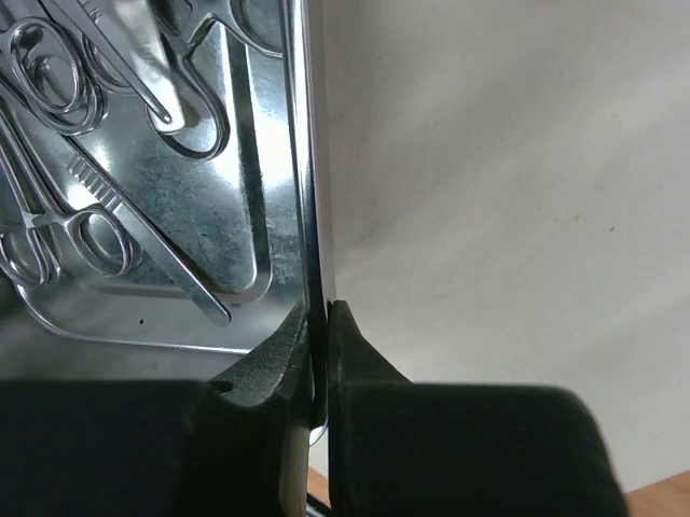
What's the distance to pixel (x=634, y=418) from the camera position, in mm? ~216 millimeters
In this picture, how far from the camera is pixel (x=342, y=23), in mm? ~137 millimeters
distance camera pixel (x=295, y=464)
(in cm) ~7.6 centimeters
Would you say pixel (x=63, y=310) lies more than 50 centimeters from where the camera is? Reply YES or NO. NO
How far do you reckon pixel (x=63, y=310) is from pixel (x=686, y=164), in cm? ~28.9 centimeters
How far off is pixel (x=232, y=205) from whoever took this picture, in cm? ~17.8 centimeters
